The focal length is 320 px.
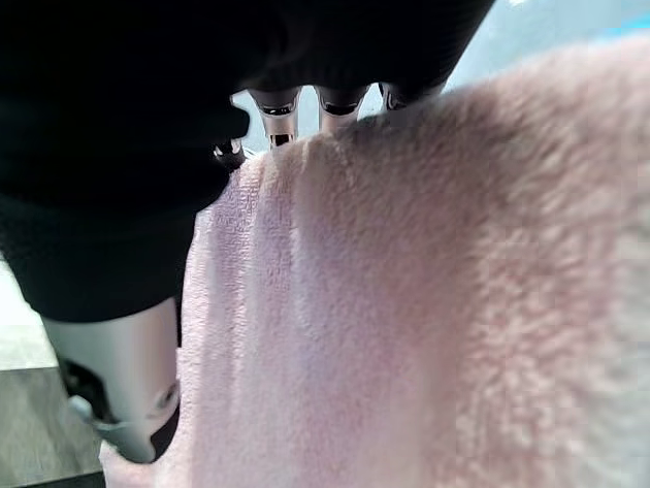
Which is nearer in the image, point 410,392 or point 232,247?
point 410,392

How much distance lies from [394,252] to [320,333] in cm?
4.0

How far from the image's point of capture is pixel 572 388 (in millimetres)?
73

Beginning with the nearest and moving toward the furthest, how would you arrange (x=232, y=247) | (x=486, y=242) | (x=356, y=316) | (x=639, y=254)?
(x=639, y=254)
(x=486, y=242)
(x=356, y=316)
(x=232, y=247)

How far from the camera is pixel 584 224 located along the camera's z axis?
7.7cm

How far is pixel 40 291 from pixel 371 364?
0.092m

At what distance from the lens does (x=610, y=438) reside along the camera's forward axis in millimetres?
66

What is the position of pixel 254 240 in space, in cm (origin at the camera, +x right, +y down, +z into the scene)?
(-2.9, -0.1, 13.1)

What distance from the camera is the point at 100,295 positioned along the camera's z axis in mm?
72

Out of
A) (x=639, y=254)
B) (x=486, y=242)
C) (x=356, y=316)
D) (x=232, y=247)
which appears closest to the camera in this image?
(x=639, y=254)

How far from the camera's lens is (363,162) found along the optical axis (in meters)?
0.113

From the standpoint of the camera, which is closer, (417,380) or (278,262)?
(417,380)

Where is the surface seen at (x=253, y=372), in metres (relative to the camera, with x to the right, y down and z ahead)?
(-0.030, 0.053, 0.131)

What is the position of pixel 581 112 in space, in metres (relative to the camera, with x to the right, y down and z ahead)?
(0.057, -0.029, 0.078)

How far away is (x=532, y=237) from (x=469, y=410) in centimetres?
4.7

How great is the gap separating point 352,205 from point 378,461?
3.25 inches

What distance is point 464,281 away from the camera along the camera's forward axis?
0.092 meters

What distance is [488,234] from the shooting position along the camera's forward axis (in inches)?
3.52

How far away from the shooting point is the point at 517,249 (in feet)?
0.279

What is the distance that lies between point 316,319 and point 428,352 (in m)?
0.041

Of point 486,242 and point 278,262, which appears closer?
point 486,242

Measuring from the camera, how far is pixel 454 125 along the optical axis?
0.097 meters

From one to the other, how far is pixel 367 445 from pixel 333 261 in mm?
61
